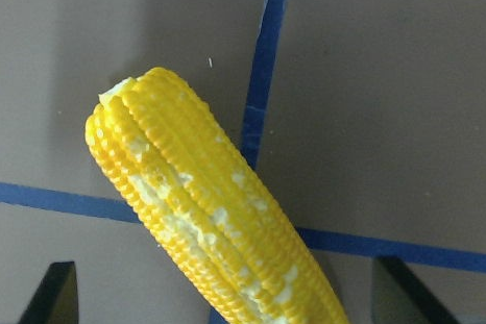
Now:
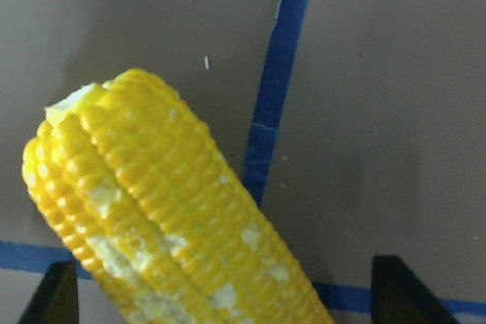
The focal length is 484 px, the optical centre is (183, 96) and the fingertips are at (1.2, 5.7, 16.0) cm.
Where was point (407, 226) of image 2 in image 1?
[371, 183]
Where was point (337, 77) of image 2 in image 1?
[309, 71]
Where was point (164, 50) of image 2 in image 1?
[179, 54]
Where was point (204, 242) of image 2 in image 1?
[204, 179]
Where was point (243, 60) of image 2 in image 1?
[237, 60]
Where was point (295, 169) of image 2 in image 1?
[280, 140]
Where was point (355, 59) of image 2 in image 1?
[321, 57]
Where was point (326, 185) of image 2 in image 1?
[305, 152]
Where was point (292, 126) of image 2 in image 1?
[276, 108]
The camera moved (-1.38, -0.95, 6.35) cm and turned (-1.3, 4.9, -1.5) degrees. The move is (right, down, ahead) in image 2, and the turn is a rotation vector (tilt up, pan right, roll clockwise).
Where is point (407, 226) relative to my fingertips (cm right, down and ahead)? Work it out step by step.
Match in image 1: (371, 183)
Lens distortion: small
Corrected for the turn = (371, 183) rotated by (1.3, -4.9, 1.5) degrees = (322, 174)
Parallax in x = 322 − 407 = -85 px
Pixels from centre = 322 − 183 = 139 px
Depth = (focal length × move right − pixels from centre × move ahead) / parallax = (484 × (-1.38) − 139 × 6.35) / (-85) = (-667.92 − 882.65) / (-85) = -1550.57 / (-85) = 18.2 cm
Right of the camera = (x − centre x) × depth / focal length = (407 − 183) × 18.2 / 484 = 8.4 cm
Down from the camera = (y − centre y) × depth / focal length = (226 − 96) × 18.2 / 484 = 4.9 cm
From the fingertips = (right, down, depth) − fingertips = (8.4, 4.9, 18.2) − (1.2, 5.7, 16.0) = (7.2, -0.8, 2.2) cm
Between the fingers? no
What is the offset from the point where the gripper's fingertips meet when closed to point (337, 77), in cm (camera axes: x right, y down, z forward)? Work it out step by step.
Match in image 1: (309, 71)
Lens distortion: small
Corrected for the turn = (309, 71) rotated by (1.3, -4.9, 1.5) degrees = (267, 63)
Parallax in x = 267 − 337 = -70 px
Pixels from centre = 267 − 183 = 84 px
Depth = (focal length × move right − pixels from centre × move ahead) / parallax = (484 × (-1.38) − 84 × 6.35) / (-70) = (-667.92 − 533.4) / (-70) = -1201.32 / (-70) = 17.2 cm
Right of the camera = (x − centre x) × depth / focal length = (337 − 183) × 17.2 / 484 = 5.5 cm
Down from the camera = (y − centre y) × depth / focal length = (77 − 96) × 17.2 / 484 = -0.7 cm
From the fingertips = (right, down, depth) − fingertips = (5.5, -0.7, 17.2) − (1.2, 5.7, 16.0) = (4.3, -6.4, 1.2) cm
Between the fingers? no
